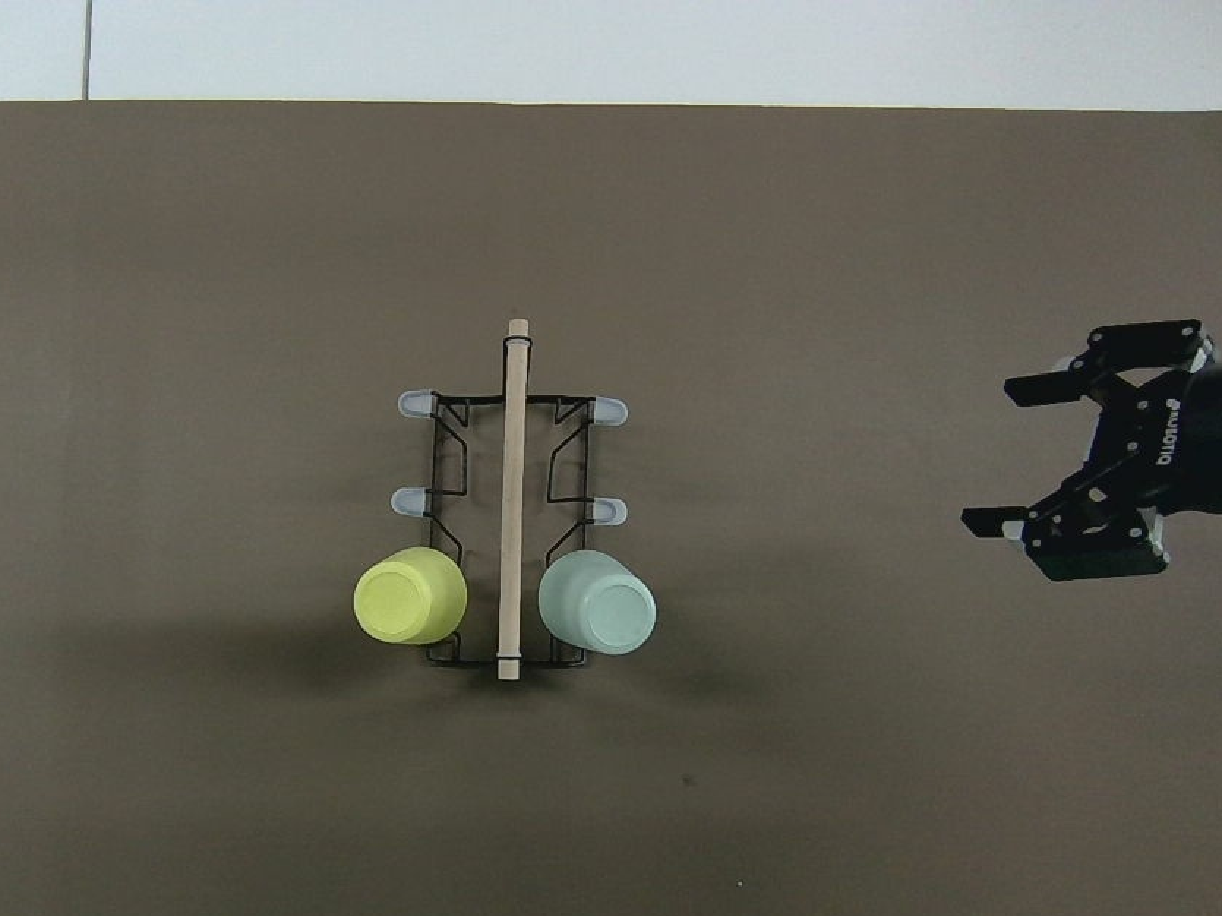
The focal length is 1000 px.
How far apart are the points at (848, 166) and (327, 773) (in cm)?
69.8
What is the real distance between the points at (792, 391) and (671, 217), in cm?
18.8
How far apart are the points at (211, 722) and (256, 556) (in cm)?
14.3
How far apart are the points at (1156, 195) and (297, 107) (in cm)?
76.5
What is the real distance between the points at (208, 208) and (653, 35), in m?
0.43
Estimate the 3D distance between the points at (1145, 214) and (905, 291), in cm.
22.4
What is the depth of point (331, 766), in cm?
83.8
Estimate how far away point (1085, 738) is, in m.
0.84
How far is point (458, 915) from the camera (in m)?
0.82
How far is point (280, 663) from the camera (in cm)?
84.5
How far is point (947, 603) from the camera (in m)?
0.85
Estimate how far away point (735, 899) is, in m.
0.82
